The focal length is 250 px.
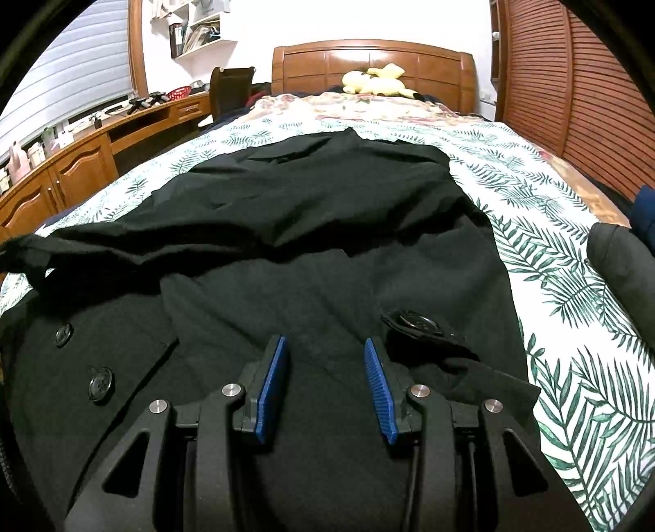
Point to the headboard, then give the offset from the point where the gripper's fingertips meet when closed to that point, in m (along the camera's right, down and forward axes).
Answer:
(369, 57), offset (0.321, -1.485, 1.147)

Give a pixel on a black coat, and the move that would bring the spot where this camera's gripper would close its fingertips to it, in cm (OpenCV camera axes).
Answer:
(311,229), offset (-0.8, -6.5, 4.5)

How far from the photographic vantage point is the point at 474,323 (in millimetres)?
130

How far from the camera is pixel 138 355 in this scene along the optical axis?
0.125 m

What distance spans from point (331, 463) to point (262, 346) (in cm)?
7.1

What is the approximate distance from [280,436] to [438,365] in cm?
8.0

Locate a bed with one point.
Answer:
[573,287]

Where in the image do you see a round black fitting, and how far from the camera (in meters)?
[418,321], 0.114 meters

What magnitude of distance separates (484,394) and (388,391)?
0.059 m

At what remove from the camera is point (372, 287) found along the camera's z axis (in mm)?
157

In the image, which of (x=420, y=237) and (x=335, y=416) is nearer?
(x=335, y=416)

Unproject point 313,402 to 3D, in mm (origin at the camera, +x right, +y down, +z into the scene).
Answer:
(-3, 57, 102)

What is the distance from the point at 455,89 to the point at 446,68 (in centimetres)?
17.0

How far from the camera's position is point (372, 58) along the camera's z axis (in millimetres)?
1274

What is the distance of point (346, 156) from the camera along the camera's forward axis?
277 millimetres

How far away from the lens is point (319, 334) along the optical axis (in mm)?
134

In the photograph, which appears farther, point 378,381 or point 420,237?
point 420,237

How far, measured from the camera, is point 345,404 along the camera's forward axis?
10.1cm

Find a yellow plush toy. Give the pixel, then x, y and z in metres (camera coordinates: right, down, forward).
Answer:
(375, 82), at (0.351, -1.239, 1.329)

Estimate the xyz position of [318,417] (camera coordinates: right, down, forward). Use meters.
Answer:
(-0.001, 0.061, 0.095)

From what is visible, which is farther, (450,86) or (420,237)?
(450,86)

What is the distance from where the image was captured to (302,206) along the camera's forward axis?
0.610 ft
